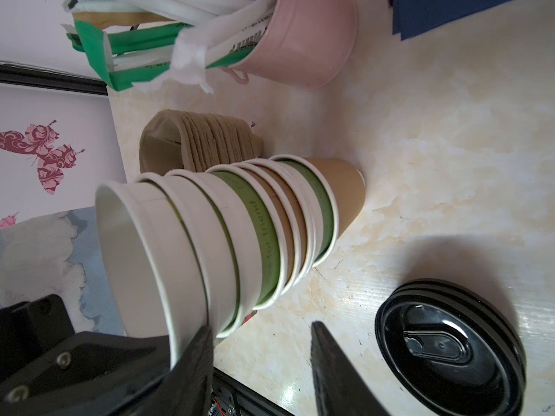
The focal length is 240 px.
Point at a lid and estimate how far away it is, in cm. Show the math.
Pixel: (450, 345)
Opposite edges: (416, 398), (495, 309)
Size in the image = sqrt((495 - 416)**2 + (398 - 309)**2) = 119 px
Real size ~ 9.2 cm
Depth = focal length * real size / size in the image = 240 * 9.2 / 119 = 18.6 cm
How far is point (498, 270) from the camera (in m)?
0.183
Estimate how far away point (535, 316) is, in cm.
17.4
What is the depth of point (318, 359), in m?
0.080
